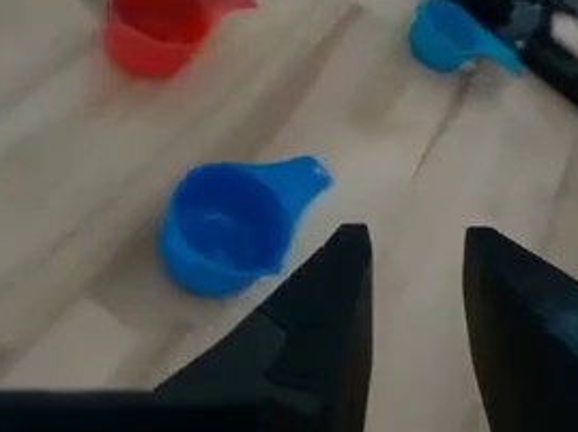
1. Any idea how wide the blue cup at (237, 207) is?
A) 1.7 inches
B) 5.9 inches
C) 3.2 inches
C
